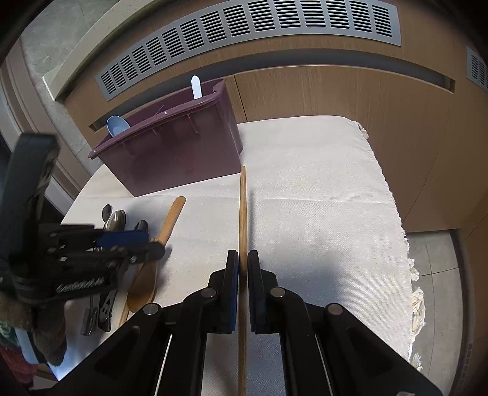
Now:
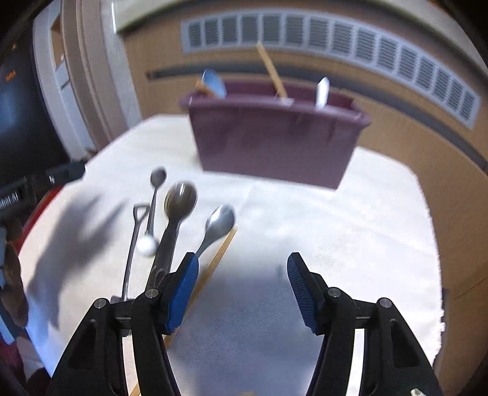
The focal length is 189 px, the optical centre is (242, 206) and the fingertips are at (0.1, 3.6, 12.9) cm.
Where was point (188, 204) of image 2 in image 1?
[121, 227]
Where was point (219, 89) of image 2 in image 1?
[114, 129]
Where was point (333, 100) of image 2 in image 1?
[206, 91]
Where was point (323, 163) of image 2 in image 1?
[209, 154]
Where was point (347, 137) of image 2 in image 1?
[210, 121]
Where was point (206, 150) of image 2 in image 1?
[126, 182]
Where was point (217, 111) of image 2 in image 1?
[111, 150]
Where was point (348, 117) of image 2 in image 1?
[193, 105]
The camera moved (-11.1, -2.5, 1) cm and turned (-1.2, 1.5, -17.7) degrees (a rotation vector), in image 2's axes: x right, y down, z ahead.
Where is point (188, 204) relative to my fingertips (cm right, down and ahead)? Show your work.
Match in image 1: (121, 227)
Lens distortion: too large to triangulate
Estimated depth ≈ 19.8 cm
Right of the camera = (x - centre x) × depth / focal length = (188 - 242) × 19.8 / 189 = -5.7 cm
Down from the camera = (y - centre y) × depth / focal length = (204 - 206) × 19.8 / 189 = -0.2 cm
From the fingertips = (right, down, depth) - fingertips = (-5.7, -0.2, 19.8) - (0.1, 3.6, 12.9) = (-5.8, -3.8, 6.9) cm
Between the fingers? no
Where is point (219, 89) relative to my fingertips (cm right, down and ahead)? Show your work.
Match in image 1: (114, 129)
Lens distortion: too large to triangulate
Estimated depth ≈ 20.2 cm
Right of the camera ≈ -3.0 cm
Down from the camera ≈ -14.7 cm
From the fingertips = (right, down, depth) - fingertips = (-3.0, -14.7, 20.2) - (0.1, 3.6, 12.9) = (-3.1, -18.3, 7.3) cm
Between the fingers? no
